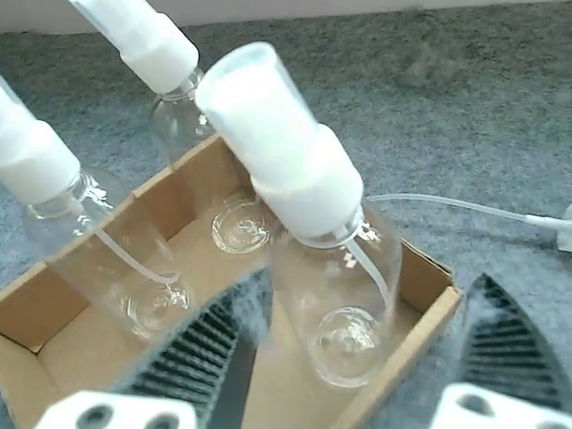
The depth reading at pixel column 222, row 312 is 111 millimeters.
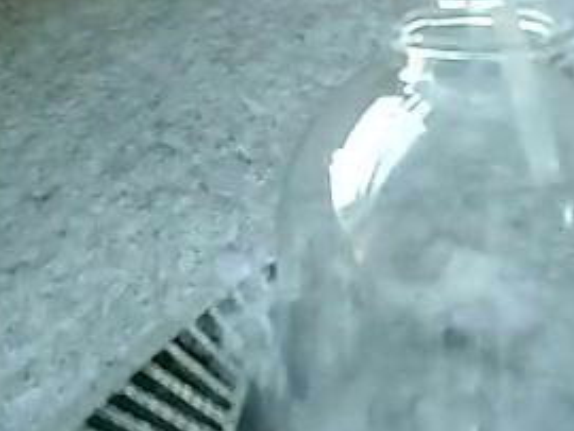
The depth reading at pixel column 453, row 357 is 121 millimeters.
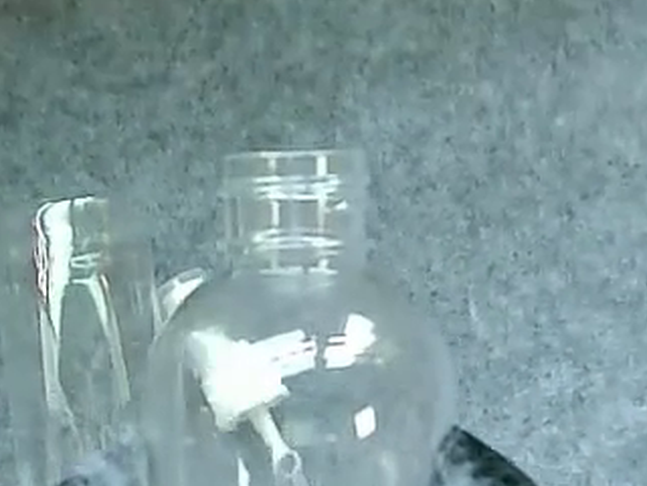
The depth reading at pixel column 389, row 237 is 276 millimeters.
